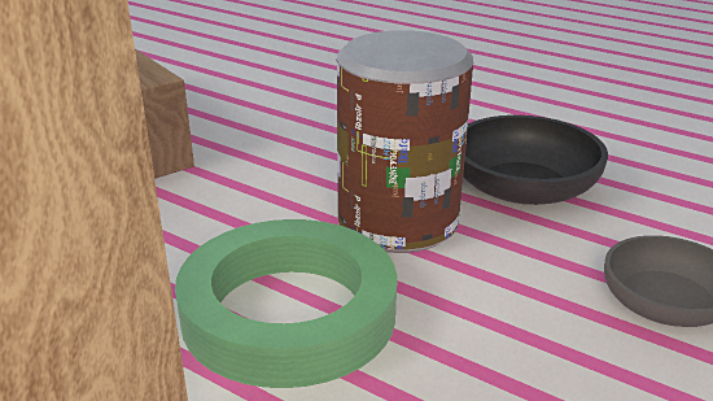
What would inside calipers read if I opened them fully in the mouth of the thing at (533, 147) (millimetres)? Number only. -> 91
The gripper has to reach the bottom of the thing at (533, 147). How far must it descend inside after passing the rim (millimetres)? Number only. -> 26
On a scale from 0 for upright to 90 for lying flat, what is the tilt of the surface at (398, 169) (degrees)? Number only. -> 0
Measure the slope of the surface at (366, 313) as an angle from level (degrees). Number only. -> 0
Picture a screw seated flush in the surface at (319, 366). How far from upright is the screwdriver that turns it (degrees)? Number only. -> 90
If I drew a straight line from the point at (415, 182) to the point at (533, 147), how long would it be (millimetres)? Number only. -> 160
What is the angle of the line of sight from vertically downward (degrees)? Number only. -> 60
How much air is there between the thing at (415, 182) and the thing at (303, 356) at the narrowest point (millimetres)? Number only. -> 17
